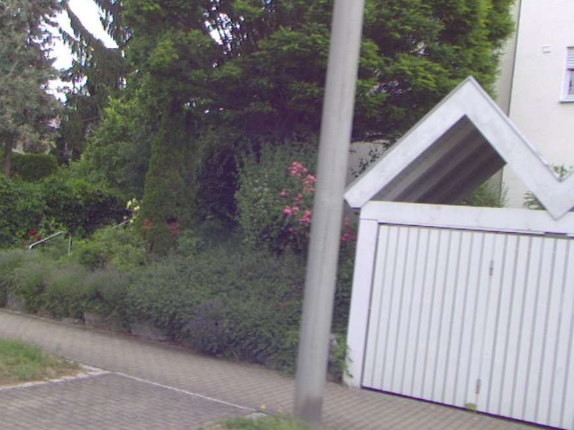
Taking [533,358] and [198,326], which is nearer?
[533,358]

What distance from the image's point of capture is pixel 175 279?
10189 mm

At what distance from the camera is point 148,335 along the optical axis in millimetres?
10079

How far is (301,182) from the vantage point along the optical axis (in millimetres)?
10545

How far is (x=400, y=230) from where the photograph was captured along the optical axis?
8200 millimetres

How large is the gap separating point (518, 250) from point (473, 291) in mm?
687

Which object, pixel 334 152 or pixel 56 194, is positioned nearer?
pixel 334 152

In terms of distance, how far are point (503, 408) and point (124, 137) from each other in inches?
498

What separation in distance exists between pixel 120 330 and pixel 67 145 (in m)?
23.7

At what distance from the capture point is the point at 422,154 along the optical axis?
8.18 m

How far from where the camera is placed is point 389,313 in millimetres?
8153

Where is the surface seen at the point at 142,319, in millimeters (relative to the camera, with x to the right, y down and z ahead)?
(-2309, 1614, 10146)

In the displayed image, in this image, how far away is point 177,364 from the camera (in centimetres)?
837

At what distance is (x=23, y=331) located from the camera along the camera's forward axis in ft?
31.6

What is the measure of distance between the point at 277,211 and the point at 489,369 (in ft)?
13.9

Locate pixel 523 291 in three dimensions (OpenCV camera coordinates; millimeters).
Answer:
(2694, 847, 7429)

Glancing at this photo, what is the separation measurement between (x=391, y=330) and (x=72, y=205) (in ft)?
40.3

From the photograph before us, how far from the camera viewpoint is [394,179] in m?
8.29

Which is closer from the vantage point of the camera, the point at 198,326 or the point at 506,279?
the point at 506,279

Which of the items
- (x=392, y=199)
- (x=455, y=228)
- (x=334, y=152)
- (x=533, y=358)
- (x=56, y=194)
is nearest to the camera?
(x=334, y=152)

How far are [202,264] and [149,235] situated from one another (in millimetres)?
1548

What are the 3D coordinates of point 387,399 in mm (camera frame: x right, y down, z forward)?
(1211, 2155, 7711)

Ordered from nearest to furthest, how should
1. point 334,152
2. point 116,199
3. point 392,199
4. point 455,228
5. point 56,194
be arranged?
1. point 334,152
2. point 455,228
3. point 392,199
4. point 56,194
5. point 116,199
